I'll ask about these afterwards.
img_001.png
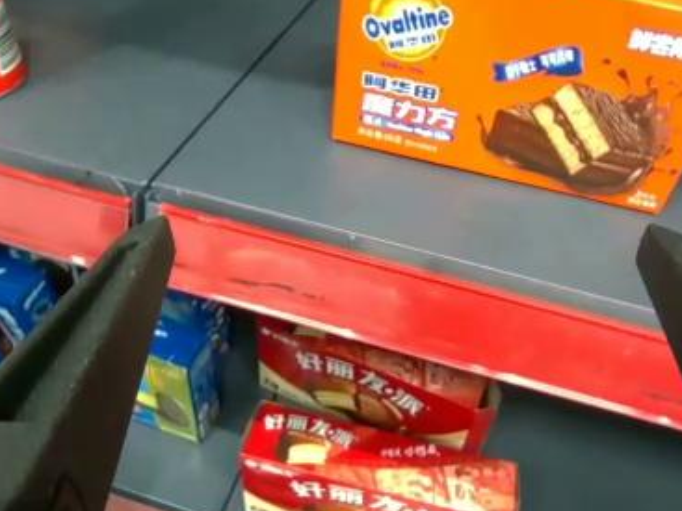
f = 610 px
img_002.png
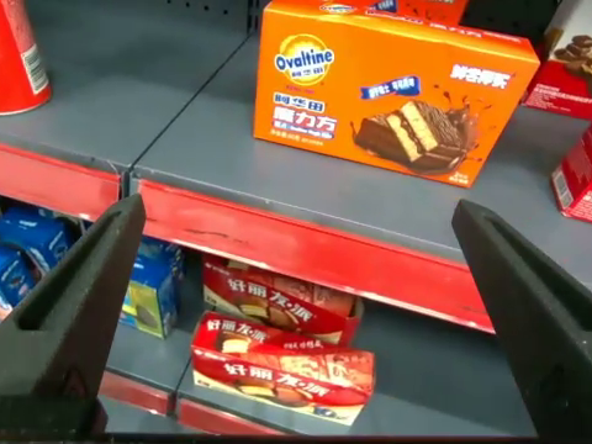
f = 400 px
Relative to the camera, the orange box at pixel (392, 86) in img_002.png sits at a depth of 28.6 cm.
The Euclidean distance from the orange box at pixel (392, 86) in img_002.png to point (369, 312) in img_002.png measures 51.9 cm.
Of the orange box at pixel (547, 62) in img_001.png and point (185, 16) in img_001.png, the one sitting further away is point (185, 16) in img_001.png.
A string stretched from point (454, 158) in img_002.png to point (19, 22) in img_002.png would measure 34.2 cm.
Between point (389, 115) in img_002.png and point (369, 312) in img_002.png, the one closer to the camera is point (389, 115) in img_002.png.
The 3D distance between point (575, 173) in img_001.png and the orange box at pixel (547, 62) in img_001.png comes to 6.5 cm.
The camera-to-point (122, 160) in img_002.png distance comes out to 29.8 cm.
